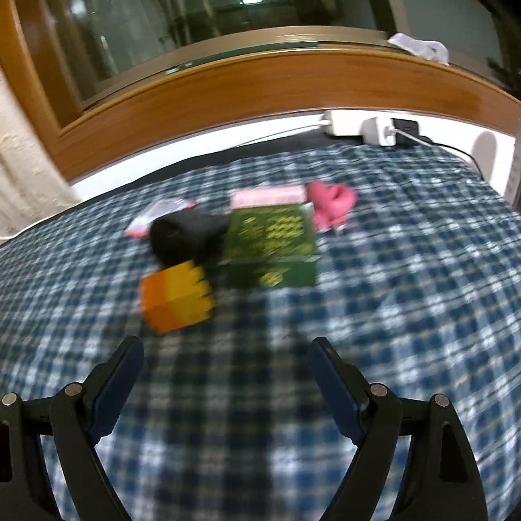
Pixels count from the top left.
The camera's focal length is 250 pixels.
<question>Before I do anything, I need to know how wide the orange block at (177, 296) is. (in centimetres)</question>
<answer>4.8 centimeters</answer>
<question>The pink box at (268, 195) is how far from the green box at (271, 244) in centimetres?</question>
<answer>8.2 centimeters</answer>
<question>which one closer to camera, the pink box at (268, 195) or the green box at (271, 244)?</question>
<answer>the green box</answer>
